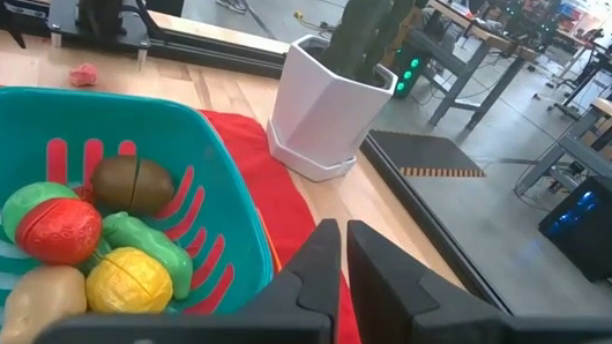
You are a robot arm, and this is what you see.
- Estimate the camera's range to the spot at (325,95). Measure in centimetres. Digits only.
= 41.2
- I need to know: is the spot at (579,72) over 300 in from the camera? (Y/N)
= N
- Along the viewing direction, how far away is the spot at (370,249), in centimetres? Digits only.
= 8.6
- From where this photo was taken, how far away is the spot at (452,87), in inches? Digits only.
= 143.8
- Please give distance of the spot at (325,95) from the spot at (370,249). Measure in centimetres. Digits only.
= 34.2
